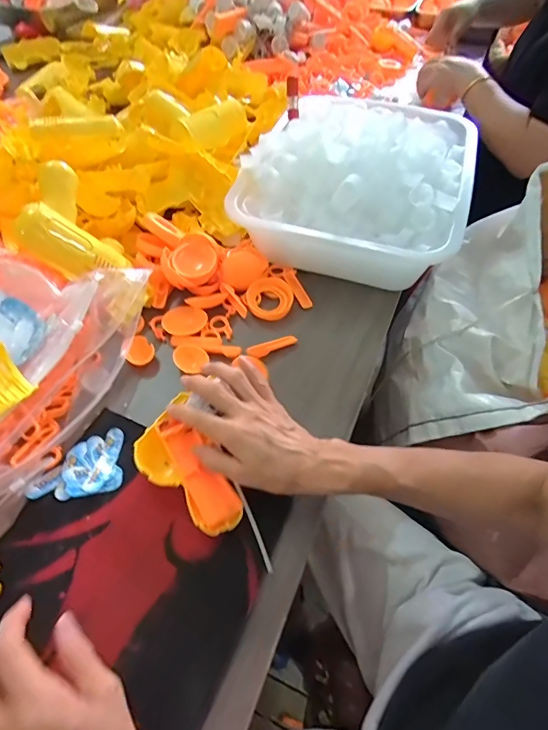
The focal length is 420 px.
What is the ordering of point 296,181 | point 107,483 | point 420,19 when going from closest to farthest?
point 107,483
point 296,181
point 420,19

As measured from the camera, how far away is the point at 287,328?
533mm

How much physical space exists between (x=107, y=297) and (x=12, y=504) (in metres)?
0.234

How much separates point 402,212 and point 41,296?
0.437 m

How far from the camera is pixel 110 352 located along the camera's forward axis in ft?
1.643

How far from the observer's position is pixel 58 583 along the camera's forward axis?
36.3 cm

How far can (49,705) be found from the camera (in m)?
0.247

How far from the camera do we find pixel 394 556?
1.566 ft

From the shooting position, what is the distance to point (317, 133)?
572 mm

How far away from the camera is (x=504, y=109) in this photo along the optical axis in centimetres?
72.9

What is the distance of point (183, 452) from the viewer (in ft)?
1.322

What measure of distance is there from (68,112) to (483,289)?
79.6 centimetres

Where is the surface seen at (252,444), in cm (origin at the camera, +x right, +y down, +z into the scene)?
(-1.9, 6.9, 37.0)

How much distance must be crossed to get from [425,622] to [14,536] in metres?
0.405

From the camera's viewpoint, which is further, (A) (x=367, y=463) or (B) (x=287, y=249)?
(B) (x=287, y=249)

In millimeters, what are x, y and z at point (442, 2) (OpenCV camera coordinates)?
(465, -1000, 1166)

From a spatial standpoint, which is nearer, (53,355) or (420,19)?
(53,355)

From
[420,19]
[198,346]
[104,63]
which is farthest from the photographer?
[420,19]

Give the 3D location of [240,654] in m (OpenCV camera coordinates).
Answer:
(-0.028, 0.240, 0.350)

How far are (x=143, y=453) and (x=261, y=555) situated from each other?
14.2cm

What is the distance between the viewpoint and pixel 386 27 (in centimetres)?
102.4

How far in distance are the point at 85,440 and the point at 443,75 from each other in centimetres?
88.3

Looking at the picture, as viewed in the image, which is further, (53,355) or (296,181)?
(296,181)
